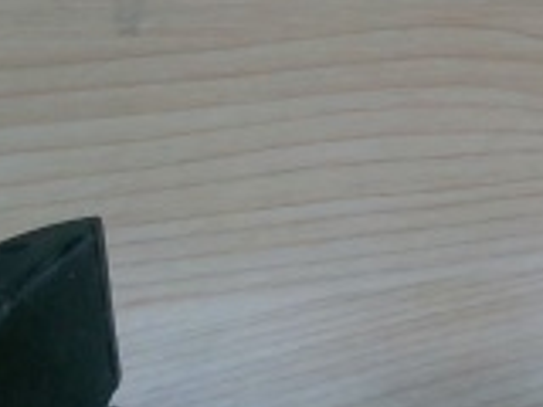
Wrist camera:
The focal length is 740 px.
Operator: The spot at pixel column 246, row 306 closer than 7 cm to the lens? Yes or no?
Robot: No
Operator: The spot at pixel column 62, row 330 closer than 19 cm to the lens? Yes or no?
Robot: Yes
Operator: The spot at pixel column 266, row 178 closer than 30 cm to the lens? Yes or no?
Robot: Yes
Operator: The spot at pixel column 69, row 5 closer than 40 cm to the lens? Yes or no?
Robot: Yes
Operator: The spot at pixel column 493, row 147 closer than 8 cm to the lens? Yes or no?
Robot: No
